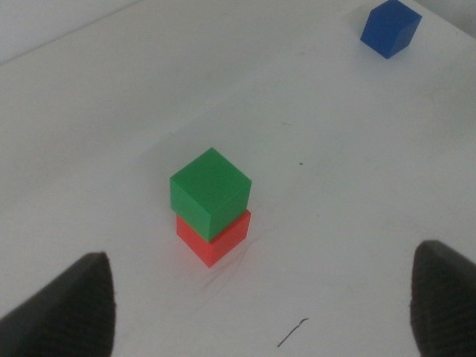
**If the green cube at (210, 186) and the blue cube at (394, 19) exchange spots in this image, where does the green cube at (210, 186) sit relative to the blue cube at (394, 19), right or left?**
Right.

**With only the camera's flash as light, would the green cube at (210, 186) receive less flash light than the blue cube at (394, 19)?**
No.

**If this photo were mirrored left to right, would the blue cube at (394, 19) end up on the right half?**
No.

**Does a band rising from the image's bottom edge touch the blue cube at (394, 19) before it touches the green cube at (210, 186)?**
No.

